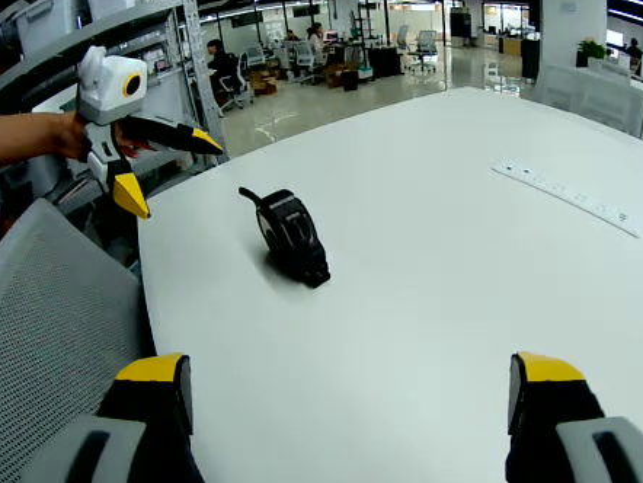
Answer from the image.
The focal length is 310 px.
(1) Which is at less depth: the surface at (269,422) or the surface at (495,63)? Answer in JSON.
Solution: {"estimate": "surface at (269,422)"}
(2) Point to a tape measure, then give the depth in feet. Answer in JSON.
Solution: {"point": [293, 239], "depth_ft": 1.1}
